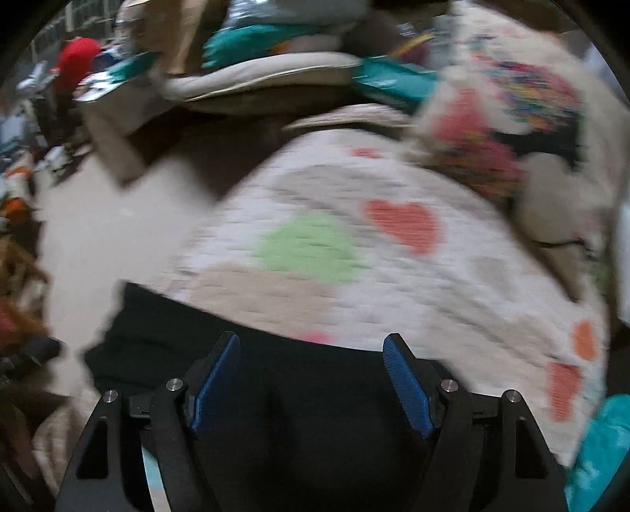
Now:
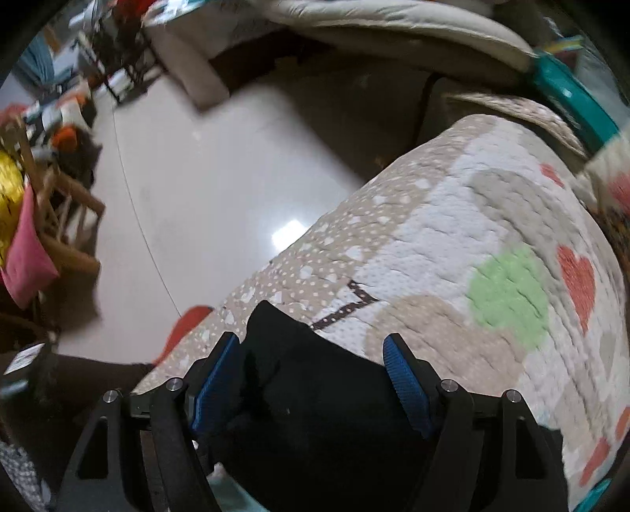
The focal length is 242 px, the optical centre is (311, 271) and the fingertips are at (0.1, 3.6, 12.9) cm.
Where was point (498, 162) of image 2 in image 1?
[301, 163]
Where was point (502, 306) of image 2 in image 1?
[293, 256]
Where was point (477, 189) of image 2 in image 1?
[276, 187]
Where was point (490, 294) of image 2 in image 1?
[278, 250]
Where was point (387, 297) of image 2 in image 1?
[201, 271]
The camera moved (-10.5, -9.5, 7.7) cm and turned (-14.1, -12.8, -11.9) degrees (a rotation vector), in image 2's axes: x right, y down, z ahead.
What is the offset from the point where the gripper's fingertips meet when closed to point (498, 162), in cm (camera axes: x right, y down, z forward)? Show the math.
Match in image 1: (301, 163)
Lens distortion: too large to triangulate
Estimated depth ~ 17.4 cm
Right of the camera ~ 19.1 cm
Down from the camera ~ -11.1 cm
Offset = (right, down, depth) - fingertips = (19.1, -11.1, 17.4) - (0.1, 3.6, 12.9) = (19.0, -14.7, 4.5) cm
Would closing now pinch that exact spot? no
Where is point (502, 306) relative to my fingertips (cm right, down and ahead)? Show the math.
Match in image 1: (293, 256)
Lens distortion: too large to triangulate
Estimated depth ~ 14.2 cm
Right of the camera ~ 14.7 cm
Down from the camera ~ 2.7 cm
Offset = (right, down, depth) - fingertips = (14.7, 2.7, 14.2) - (0.1, 3.6, 12.9) = (14.6, -0.9, 1.3) cm
Would closing now pinch that exact spot? no
